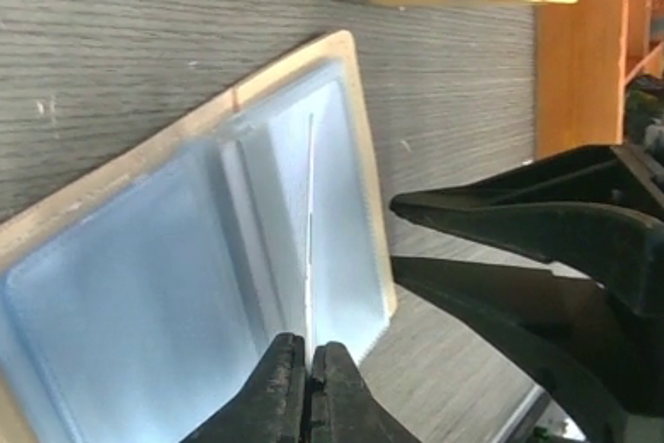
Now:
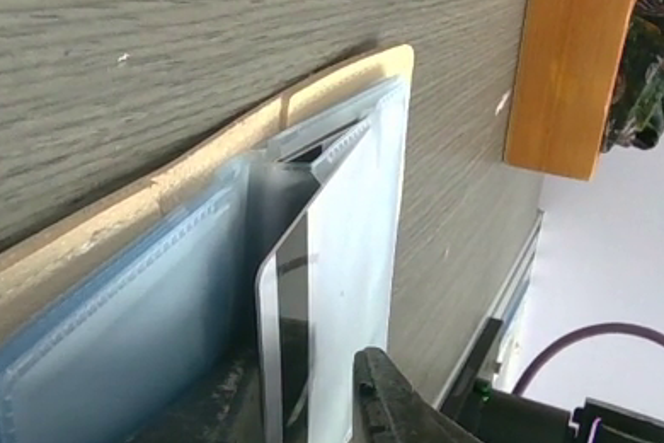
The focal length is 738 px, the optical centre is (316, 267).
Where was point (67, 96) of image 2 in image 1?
[160, 77]
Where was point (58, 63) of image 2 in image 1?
[155, 58]
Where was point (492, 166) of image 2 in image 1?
hidden
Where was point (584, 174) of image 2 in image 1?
hidden
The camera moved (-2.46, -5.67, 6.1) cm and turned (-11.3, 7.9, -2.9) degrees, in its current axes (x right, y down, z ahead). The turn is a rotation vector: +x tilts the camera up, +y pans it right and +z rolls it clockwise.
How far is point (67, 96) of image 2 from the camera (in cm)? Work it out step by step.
Same point in image 1: (160, 77)
Lens distortion: small
With the camera's turn undone = (160, 77) rotated by (11.3, -7.9, 2.9) degrees = (48, -112)
Disparity in y = -112 - 96 = -208 px
Pixels from centre = -112 - 267 = -379 px
Depth = (focal length × move down - pixels from centre × move ahead) / disparity = (738 × (-5.67) - (-379) × 6.1) / (-208) = (-4184.46 - (-2311.9)) / (-208) = -1872.56 / (-208) = 9.0 cm
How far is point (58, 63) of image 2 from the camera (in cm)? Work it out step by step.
Same point in image 1: (155, 58)
Lens distortion: small
With the camera's turn undone = (155, 58) rotated by (11.3, -7.9, 2.9) degrees = (42, -136)
Disparity in y = -136 - 63 = -199 px
Pixels from centre = -136 - 267 = -403 px
Depth = (focal length × move down - pixels from centre × move ahead) / disparity = (738 × (-5.67) - (-403) × 6.1) / (-199) = (-4184.46 - (-2458.3)) / (-199) = -1726.16 / (-199) = 8.7 cm
